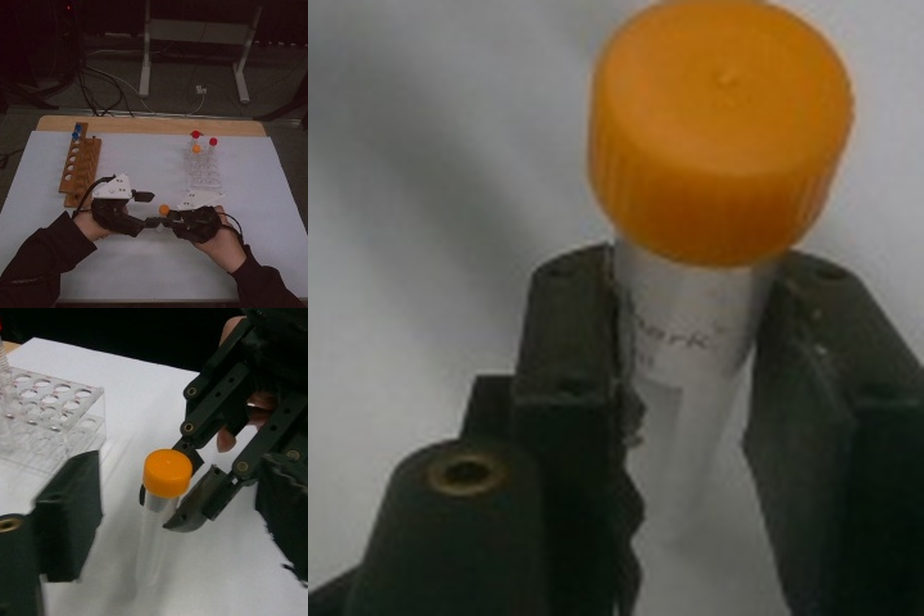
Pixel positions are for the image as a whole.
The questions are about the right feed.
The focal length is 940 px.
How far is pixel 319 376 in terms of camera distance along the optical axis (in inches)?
8.67

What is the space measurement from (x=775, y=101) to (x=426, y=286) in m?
0.173

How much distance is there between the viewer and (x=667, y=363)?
9.6 centimetres

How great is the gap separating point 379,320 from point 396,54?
9.1 centimetres

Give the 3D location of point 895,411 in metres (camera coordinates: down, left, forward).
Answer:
(0.008, -0.022, 0.075)

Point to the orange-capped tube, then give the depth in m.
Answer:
(697, 299), 0.086 m

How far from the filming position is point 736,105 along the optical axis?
2.76 inches

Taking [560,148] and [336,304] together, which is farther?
[560,148]

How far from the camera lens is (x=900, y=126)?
26.0 centimetres

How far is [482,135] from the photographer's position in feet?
0.845

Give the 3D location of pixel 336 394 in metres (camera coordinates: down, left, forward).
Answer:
(0.020, 0.066, 0.218)

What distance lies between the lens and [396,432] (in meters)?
0.213

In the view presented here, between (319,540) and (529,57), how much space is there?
14.8 centimetres

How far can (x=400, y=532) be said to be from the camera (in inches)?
2.57

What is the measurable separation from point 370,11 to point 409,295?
10.5cm

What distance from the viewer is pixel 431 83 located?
268 millimetres

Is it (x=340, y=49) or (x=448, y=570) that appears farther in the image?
(x=340, y=49)
